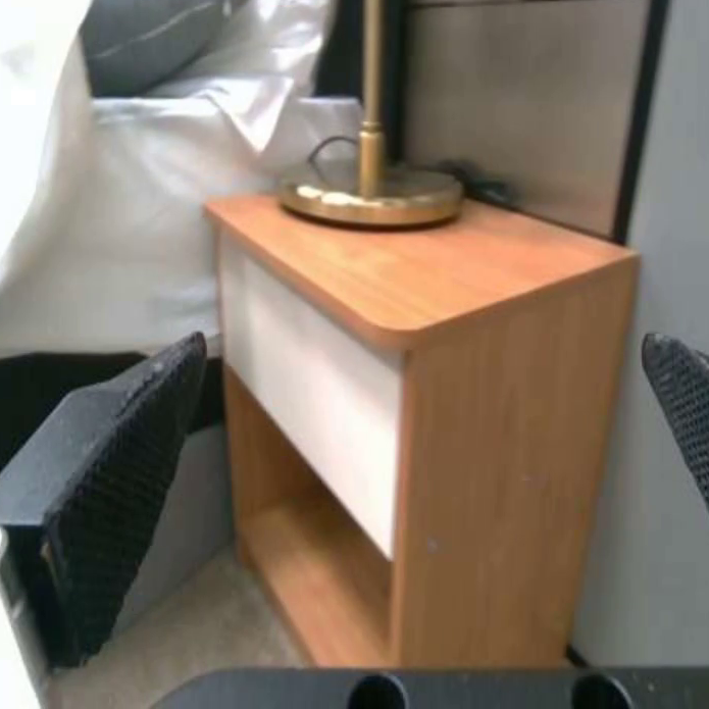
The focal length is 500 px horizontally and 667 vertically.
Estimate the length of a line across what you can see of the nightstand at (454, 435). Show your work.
Real span ≈ 53.3 cm
Opposite edges: (227, 428), (606, 440)
Apparent span = √((606 - 227)² + (440 - 428)²) = 379 px
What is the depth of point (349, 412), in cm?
47.6
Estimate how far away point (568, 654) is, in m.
0.755
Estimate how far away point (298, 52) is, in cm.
73.9
